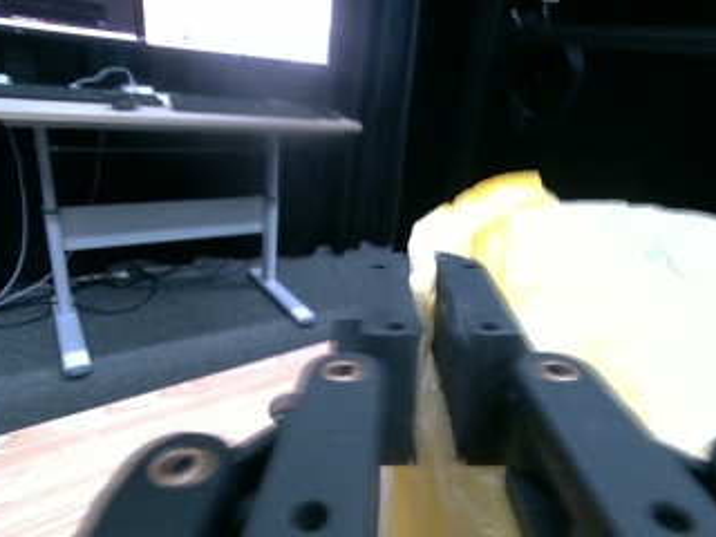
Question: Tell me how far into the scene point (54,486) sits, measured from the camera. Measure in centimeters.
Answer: 35.2 cm

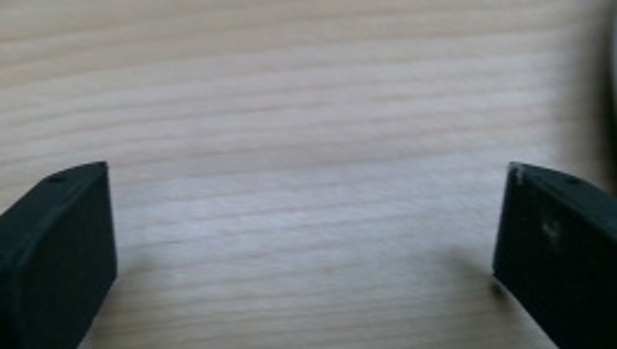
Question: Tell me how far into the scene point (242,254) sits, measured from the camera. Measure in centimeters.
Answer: 10.7 cm

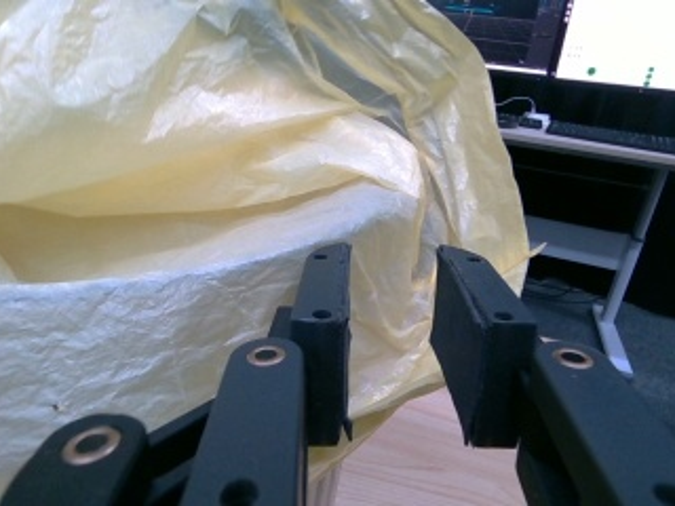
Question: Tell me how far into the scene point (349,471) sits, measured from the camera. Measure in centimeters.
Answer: 34.9 cm

